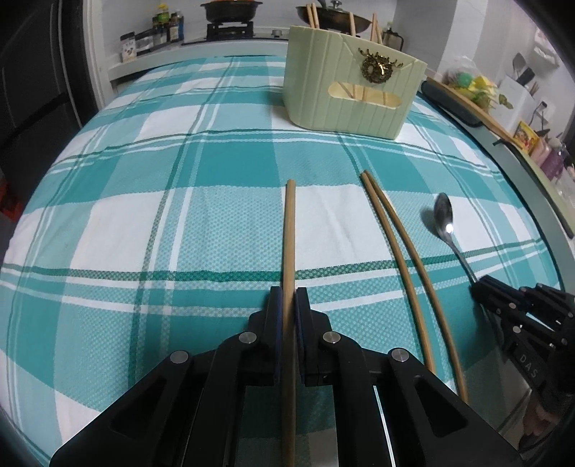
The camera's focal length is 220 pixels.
I'd like the distance from the camera to the single wooden chopstick at 289,230. Tell me briefly.
Answer: 15.3 centimetres from the camera.
Assess if the pale green holder at 344,93 is at a larger distance from the camera than the worktop at 151,200. (Y/N)
Answer: Y.
how about pixel 372,179, is it farther than 15 centimetres from the camera
(Y/N)
Answer: Y.
Find the distance between pixel 179,332 and the camera. Tell me briefly.
Answer: Approximately 10.6 centimetres.
